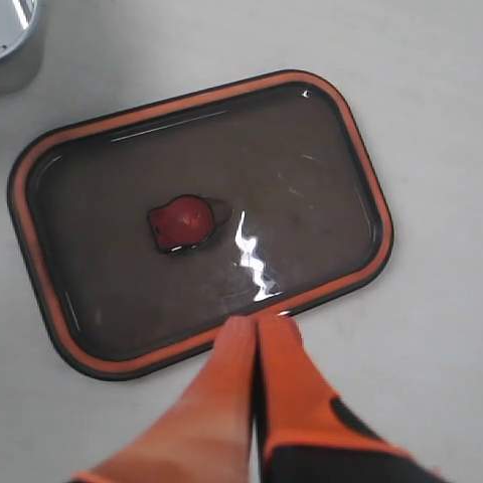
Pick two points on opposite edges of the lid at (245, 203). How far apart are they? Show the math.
Actual size ≈ 22.4 cm
Edges: (29, 275), (370, 162)
Size in the image = √((370 - 29)² + (275 - 162)²) = 359 px
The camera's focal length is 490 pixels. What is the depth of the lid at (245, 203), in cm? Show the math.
Distance from the camera = focal length · actual size / size in the image = 490 · 22.4 / 359 = 30.6 cm
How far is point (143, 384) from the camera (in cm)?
29.3
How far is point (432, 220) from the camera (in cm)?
34.9
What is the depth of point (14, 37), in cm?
30.8
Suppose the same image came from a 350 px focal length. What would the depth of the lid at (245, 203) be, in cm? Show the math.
Distance from the camera = focal length · actual size / size in the image = 350 · 22.4 / 359 = 21.8 cm
